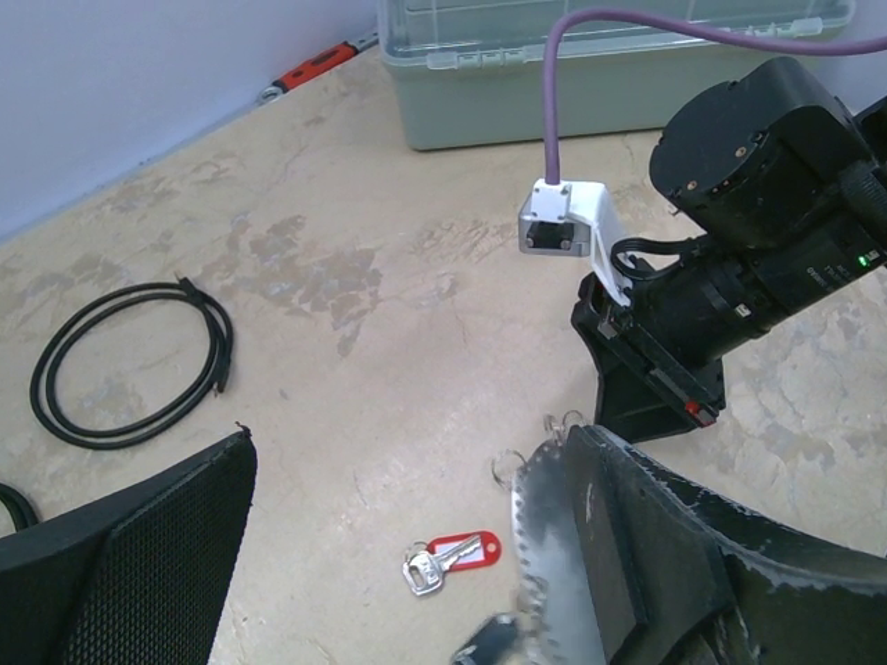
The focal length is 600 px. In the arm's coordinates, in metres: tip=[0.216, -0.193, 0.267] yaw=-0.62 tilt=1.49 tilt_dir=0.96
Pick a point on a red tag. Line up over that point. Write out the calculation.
Red tag: pixel (484, 554)
Spot straight below the gripper: (460, 638)
Gap right in the image ≈ 0.016 m
Gap up in the image ≈ 0.048 m
Image right, in the arm's axes = (cos(yaw), sin(yaw)) = (cos(-0.62), sin(-0.62)) = (0.814, -0.581)
Image up, in the arm's axes = (-sin(yaw), cos(yaw)) = (0.581, 0.814)
Move = gap right * image right + gap up * image up = 0.016 * (0.814, -0.581) + 0.048 * (0.581, 0.814) = (0.041, 0.030) m
Goal = tip + move = (0.216, -0.193) + (0.041, 0.030) = (0.257, -0.163) m
Distance to move = sqrt(0.041^2 + 0.030^2) = 0.051 m
Lined up before the move (within 0.02 m)? 0.051 >= 0.02, so no
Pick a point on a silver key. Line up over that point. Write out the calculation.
Silver key: pixel (423, 568)
Spot straight below the gripper: (460, 638)
Gap right in the image ≈ -0.023 m
Gap up in the image ≈ 0.040 m
Image right, in the arm's axes = (cos(yaw), sin(yaw)) = (cos(-0.62), sin(-0.62)) = (0.814, -0.581)
Image up, in the arm's axes = (-sin(yaw), cos(yaw)) = (0.581, 0.814)
Move = gap right * image right + gap up * image up = -0.023 * (0.814, -0.581) + 0.040 * (0.581, 0.814) = (0.005, 0.046) m
Goal = tip + move = (0.216, -0.193) + (0.005, 0.046) = (0.221, -0.147) m
Distance to move = sqrt(0.005^2 + 0.046^2) = 0.046 m
Lined up before the move (within 0.02 m)? 0.046 >= 0.02, so no
